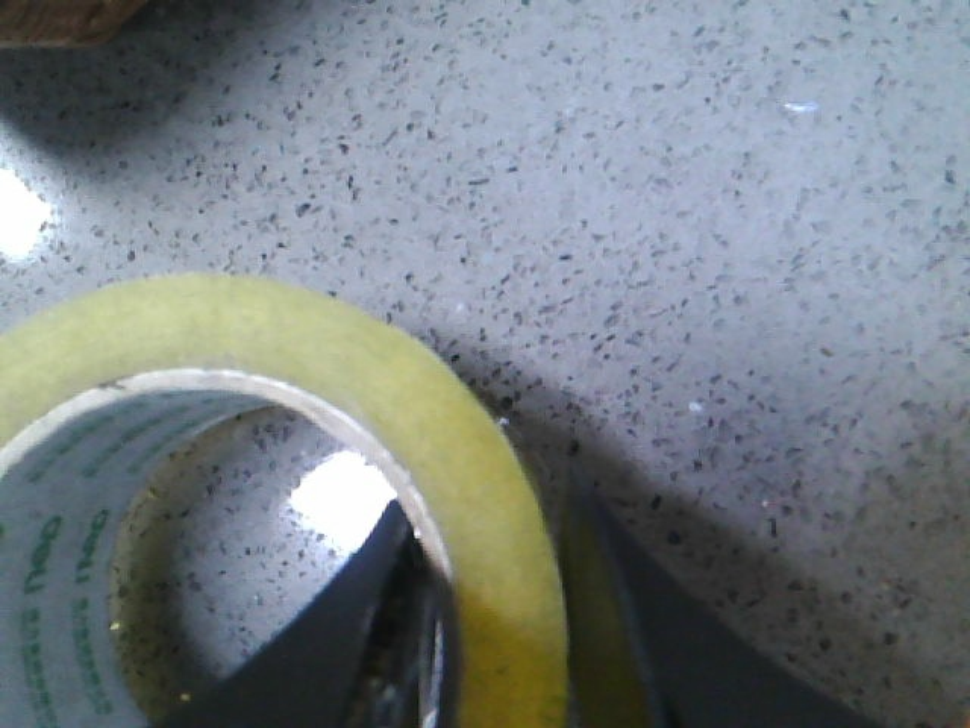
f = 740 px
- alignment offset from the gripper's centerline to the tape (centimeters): left: 4.9, up: 3.3
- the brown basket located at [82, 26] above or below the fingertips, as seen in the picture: above
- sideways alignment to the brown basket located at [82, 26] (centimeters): left: 9.8
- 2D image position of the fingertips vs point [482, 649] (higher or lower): higher
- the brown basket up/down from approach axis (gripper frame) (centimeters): up: 7.9
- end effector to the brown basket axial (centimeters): 9.5
